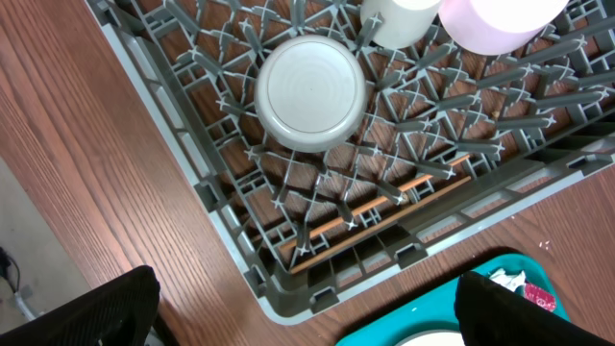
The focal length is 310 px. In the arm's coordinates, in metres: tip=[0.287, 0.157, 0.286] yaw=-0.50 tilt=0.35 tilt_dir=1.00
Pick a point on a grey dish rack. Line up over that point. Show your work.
Grey dish rack: pixel (558, 130)
Where the gripper would land: (301, 177)
Offset right in the image ≈ 0.312 m
Offset up in the image ≈ 0.061 m
Image right, in the arm's axes = (cos(yaw), sin(yaw)) = (cos(-0.50), sin(-0.50)) = (0.878, -0.479)
Image up, in the arm's axes = (-sin(yaw), cos(yaw)) = (0.479, 0.878)
Move = offset right * image right + offset up * image up = 0.312 * (0.878, -0.479) + 0.061 * (0.479, 0.878) = (0.303, -0.096) m
New position = tip + move = (0.287, 0.157) + (0.303, -0.096) = (0.590, 0.061) m
Distance to move = sqrt(0.303^2 + (-0.096)^2) = 0.318 m
Lined up before the move (within 0.02 m)? 0.318 >= 0.02, so no
